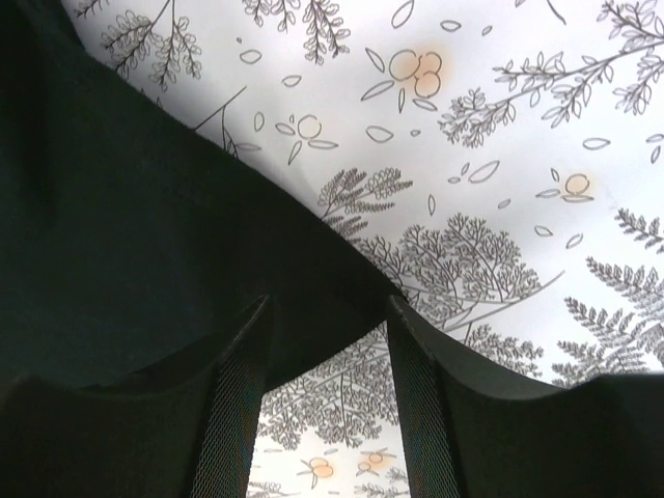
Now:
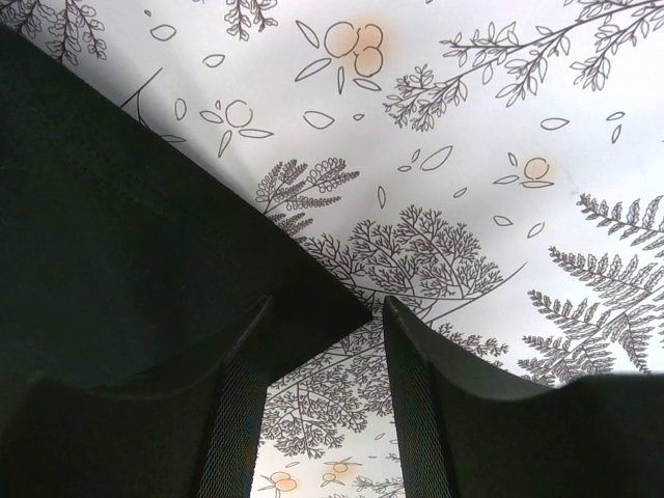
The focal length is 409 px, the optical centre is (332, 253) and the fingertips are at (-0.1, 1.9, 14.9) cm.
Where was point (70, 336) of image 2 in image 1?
[144, 317]
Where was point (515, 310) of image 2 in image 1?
[551, 316]
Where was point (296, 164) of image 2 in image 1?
[356, 172]
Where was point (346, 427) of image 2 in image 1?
[383, 419]
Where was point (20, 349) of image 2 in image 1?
[101, 326]
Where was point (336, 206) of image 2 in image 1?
[390, 212]
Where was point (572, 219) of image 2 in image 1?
[609, 232]
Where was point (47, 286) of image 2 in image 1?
[130, 271]
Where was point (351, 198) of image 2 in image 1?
[403, 205]
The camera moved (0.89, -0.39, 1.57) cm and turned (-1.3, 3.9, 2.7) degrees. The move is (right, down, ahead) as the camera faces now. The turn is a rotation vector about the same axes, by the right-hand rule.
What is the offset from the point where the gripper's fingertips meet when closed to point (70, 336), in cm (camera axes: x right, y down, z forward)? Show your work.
Same point in image 1: (144, 317)
Lens distortion: small
Without the rotation = (144, 317) rotated by (1.3, -3.9, -2.7) degrees = (113, 319)
Shift in x = 113 - 70 = 43 px
Pixels from centre = 113 - 332 = -219 px
Depth = (focal length * move right - pixels from centre * move ahead) / shift = (409 * 0.89 - (-219) * 1.57) / 43 = (364.01 - (-343.83)) / 43 = 707.84 / 43 = 16.5 cm
Right of the camera = (x - centre x) * depth / focal length = (70 - 332) * 16.5 / 409 = -10.6 cm
Down from the camera = (y - centre y) * depth / focal length = (336 - 253) * 16.5 / 409 = 3.3 cm
Offset = (right, down, depth) - fingertips = (-10.6, 3.3, 16.5) - (-0.1, 1.9, 14.9) = (-10.5, 1.4, 1.6) cm
Would closing now pinch that exact spot? no
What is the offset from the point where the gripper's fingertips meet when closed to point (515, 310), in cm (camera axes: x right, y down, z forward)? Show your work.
Same point in image 1: (551, 316)
Lens distortion: small
Without the rotation = (551, 316) rotated by (1.3, -3.9, -2.7) degrees = (518, 295)
Shift in y = 295 - 310 = -15 px
Pixels from centre = 295 - 253 = 42 px
Depth = (focal length * move down - pixels from centre * move ahead) / shift = (409 * (-0.39) - 42 * 1.57) / (-15) = (-159.51 - 65.94) / (-15) = -225.45 / (-15) = 15.0 cm
Right of the camera = (x - centre x) * depth / focal length = (515 - 332) * 15.0 / 409 = 6.7 cm
Down from the camera = (y - centre y) * depth / focal length = (310 - 253) * 15.0 / 409 = 2.1 cm
Offset = (right, down, depth) - fingertips = (6.7, 2.1, 15.0) - (-0.1, 1.9, 14.9) = (6.8, 0.2, 0.1) cm
Would closing now pinch that exact spot? no
